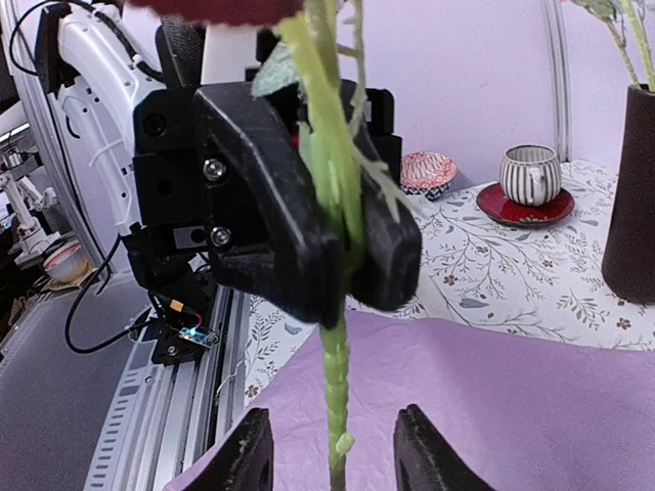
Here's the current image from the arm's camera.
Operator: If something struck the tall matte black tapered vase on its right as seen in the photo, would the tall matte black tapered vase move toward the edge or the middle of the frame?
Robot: the middle
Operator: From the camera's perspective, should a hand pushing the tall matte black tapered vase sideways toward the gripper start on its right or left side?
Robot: right
